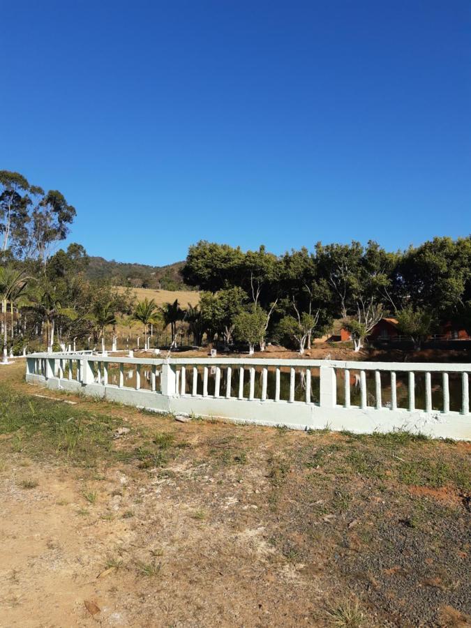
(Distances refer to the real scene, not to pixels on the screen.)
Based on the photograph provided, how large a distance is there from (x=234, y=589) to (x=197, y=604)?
24cm

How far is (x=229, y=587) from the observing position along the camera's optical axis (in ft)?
8.24

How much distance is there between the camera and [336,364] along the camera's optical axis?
228 inches

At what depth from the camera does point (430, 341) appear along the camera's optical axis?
3544 centimetres

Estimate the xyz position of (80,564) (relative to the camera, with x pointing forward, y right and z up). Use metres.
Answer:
(2.79, -1.01, -1.64)

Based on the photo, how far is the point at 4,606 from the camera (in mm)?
2383

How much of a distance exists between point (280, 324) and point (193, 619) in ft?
105

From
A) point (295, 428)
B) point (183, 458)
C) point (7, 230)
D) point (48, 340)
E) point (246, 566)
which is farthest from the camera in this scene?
point (7, 230)

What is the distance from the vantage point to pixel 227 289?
113 feet

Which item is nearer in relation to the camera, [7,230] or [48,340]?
[48,340]

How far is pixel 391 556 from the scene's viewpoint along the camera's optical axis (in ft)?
9.02

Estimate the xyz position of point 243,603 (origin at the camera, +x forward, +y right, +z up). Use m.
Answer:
(2.36, 0.05, -1.60)

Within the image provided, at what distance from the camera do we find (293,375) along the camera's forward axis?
6375 mm

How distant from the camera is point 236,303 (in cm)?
3331

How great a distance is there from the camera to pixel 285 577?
8.54ft

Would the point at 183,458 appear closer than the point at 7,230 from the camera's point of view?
Yes

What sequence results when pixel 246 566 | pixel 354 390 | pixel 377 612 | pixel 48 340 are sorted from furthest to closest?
1. pixel 48 340
2. pixel 354 390
3. pixel 246 566
4. pixel 377 612

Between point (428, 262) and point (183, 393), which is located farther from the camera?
point (428, 262)

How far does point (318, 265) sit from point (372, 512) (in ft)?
105

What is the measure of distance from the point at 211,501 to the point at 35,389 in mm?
9426

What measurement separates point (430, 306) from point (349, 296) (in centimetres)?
601

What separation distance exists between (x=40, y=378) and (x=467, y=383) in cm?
1119

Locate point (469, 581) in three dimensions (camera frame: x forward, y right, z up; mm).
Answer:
(2467, 1346, -1541)
